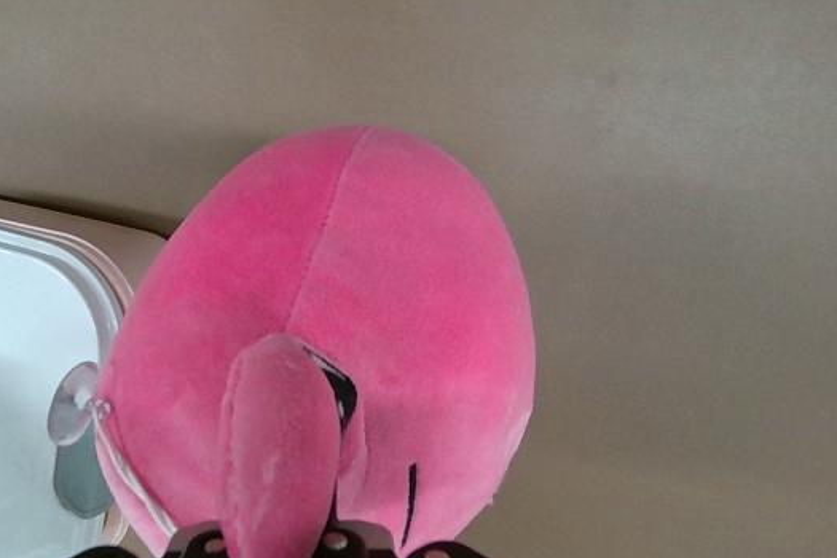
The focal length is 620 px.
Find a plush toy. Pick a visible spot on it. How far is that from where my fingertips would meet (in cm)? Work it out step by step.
Where the fingertips would meet: pixel (290, 493), depth ≈ 16.4 cm
Plush toy: pixel (324, 338), depth ≈ 17.0 cm
Ahead = object depth - fingertip depth = 17.0 - 16.4 = 0.6 cm
Right of the fingertips ≈ 0.9 cm
Down from the fingertips ≈ -4.0 cm
Total distance = √(ahead² + right² + down²) = √(0.6² + 0.9² + (-4.0)²) = 4.1 cm
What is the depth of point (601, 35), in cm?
39.9
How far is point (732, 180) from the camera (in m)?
0.401
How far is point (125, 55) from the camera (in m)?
0.476
